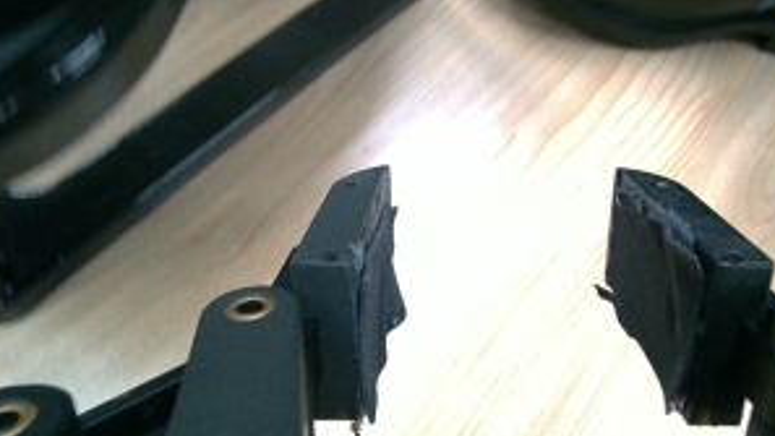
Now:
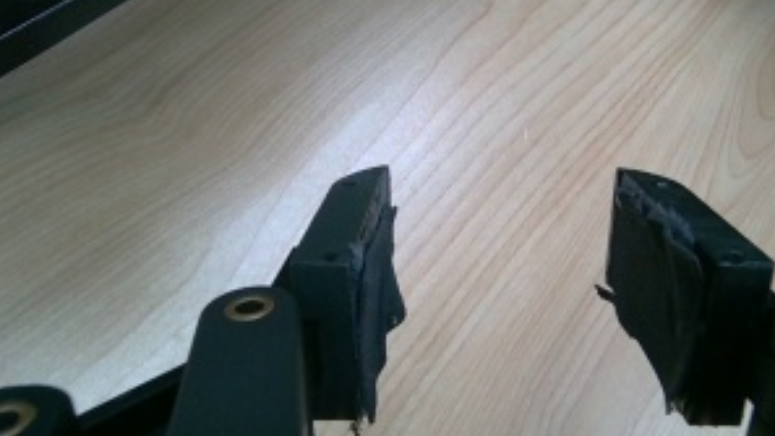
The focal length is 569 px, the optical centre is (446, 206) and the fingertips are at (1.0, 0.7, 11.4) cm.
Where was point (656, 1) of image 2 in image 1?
[656, 119]
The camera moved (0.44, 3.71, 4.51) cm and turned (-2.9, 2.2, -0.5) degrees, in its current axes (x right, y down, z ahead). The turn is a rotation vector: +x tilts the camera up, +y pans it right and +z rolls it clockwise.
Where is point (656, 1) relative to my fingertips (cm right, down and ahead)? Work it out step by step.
Same point in image 1: (656, 119)
Lens distortion: small
Without the rotation = (656, 119) rotated by (2.9, -2.2, 0.5) degrees = (634, 92)
Parallax in y = 92 - 1 = 91 px
Pixels from centre = 92 - 206 = -114 px
Depth = (focal length · move down - pixels from centre · move ahead) / parallax = (569 · 3.71 - (-114) · 4.51) / 91 = (2110.99 - (-514.14)) / 91 = 2625.13 / 91 = 28.8 cm
Right of the camera = (x - centre x) · depth / focal length = (656 - 446) · 28.8 / 569 = 10.6 cm
Down from the camera = (y - centre y) · depth / focal length = (1 - 206) · 28.8 / 569 = -10.4 cm
Offset = (right, down, depth) - fingertips = (10.6, -10.4, 28.8) - (1.0, 0.7, 11.4) = (9.6, -11.1, 17.4) cm
Would closing now pinch that exact spot? no
